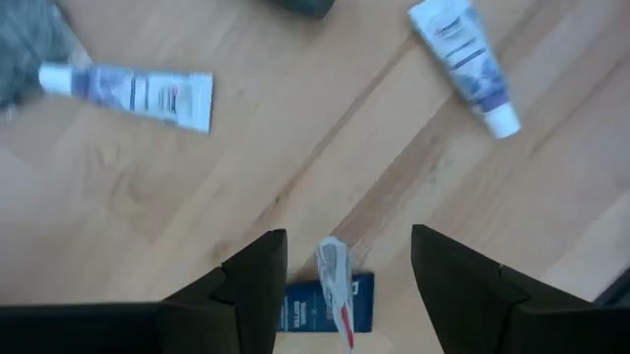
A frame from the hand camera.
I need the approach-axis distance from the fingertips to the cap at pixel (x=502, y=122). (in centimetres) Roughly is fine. The cap at pixel (x=502, y=122) is 10 cm ahead.
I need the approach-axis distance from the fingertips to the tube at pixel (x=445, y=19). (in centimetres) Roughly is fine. The tube at pixel (x=445, y=19) is 12 cm ahead.
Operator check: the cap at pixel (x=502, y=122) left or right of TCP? The cap at pixel (x=502, y=122)? right.
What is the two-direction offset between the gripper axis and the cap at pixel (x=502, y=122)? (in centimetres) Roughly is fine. To center the cap at pixel (x=502, y=122) on the tool axis, the gripper moves 11 cm right and 2 cm up.
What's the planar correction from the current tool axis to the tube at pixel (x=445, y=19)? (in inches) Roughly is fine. The sideways and vertical offset from the gripper's axis to the tube at pixel (x=445, y=19) is 3 in right and 3 in up.
